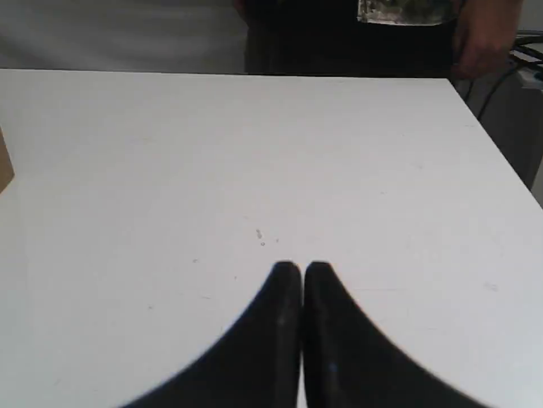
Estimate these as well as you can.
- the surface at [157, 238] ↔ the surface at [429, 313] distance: 20.9 cm
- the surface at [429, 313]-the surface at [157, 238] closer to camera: The surface at [429, 313]
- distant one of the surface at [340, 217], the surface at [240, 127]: The surface at [240, 127]
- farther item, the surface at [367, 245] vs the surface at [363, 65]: The surface at [363, 65]
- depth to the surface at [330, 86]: 65.6 cm
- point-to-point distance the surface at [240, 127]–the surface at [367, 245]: 22.4 cm
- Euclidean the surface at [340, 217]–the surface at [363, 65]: 43.4 cm
